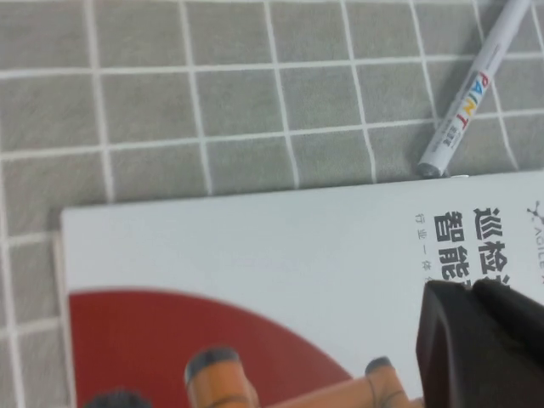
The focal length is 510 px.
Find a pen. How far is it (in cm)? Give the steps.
Pixel: (443, 146)
Opposite edges: (464, 81), (484, 92)
Apparent size = sqrt((484 - 464)^2 + (92 - 81)^2) = 23 px
Physical size: about 1.3 cm
Distance from the camera = focal length * physical size / apparent size = 510 * 1.3 / 23 = 28.8 cm
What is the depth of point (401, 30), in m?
0.320
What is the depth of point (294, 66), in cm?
29.6
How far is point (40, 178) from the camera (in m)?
0.248
